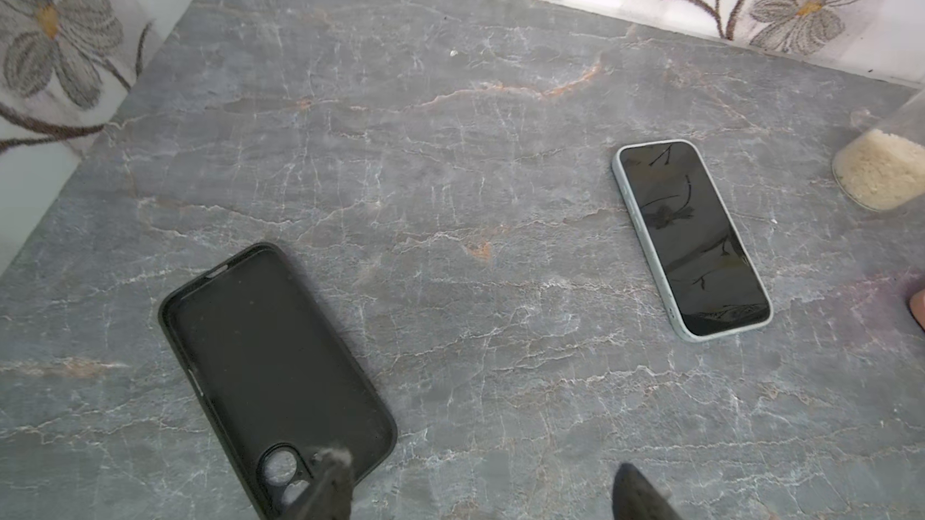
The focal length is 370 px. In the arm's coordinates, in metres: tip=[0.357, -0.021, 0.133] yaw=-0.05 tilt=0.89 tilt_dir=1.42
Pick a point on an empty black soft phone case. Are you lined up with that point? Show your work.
Empty black soft phone case: pixel (274, 377)
Where the gripper would land if lowered straight down: (451, 460)
Offset right in the image: about -0.104 m
Offset up in the image: about 0.042 m
Image right, in the arm's axes = (cos(yaw), sin(yaw)) = (cos(-0.05), sin(-0.05)) = (0.999, -0.050)
Image up, in the arm's axes = (-sin(yaw), cos(yaw)) = (0.050, 0.999)
Move = offset right * image right + offset up * image up = -0.104 * (0.999, -0.050) + 0.042 * (0.050, 0.999) = (-0.102, 0.047) m
New position = tip + move = (0.357, -0.021) + (-0.102, 0.047) = (0.255, 0.026) m
Length of the move = sqrt((-0.102)^2 + 0.047^2) = 0.112 m
Lined up (within 0.02 m)? 0.112 >= 0.02, so no
